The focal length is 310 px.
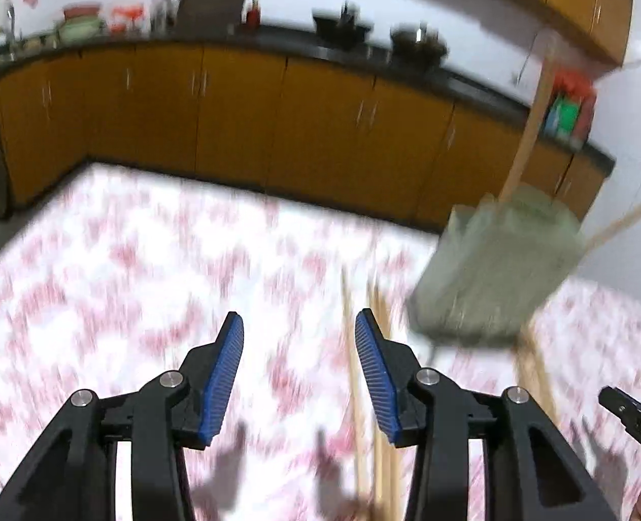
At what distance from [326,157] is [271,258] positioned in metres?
1.173

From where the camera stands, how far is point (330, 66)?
44.08 inches

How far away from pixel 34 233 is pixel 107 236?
0.103 m

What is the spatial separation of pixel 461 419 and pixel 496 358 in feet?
0.896

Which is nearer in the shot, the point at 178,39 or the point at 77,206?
the point at 77,206

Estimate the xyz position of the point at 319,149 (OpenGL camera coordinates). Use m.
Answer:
(-0.001, 0.507, -1.368)

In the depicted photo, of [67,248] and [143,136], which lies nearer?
[67,248]

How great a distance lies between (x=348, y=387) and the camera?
9.07 inches

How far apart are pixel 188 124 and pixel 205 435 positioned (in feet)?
5.059

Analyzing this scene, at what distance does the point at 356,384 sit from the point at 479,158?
1444 mm

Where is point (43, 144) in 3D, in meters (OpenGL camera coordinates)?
(-1.364, 0.549, -1.013)

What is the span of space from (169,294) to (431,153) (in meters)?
1.371

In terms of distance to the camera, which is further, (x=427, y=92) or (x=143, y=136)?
(x=143, y=136)

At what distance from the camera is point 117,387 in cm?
17.6

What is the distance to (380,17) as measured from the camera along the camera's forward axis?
4.469ft

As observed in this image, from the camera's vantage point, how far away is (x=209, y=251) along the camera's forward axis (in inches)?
11.95

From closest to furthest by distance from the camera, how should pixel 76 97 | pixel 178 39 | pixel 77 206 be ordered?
1. pixel 77 206
2. pixel 178 39
3. pixel 76 97

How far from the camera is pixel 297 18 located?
54.75 inches

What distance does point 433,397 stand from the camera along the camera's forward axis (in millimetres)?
73

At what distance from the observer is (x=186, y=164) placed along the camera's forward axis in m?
1.443

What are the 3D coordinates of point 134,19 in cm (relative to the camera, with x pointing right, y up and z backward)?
(-114.8, 149.9, -125.4)

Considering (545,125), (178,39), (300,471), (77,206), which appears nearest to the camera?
(300,471)

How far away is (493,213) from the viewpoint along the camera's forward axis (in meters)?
0.188
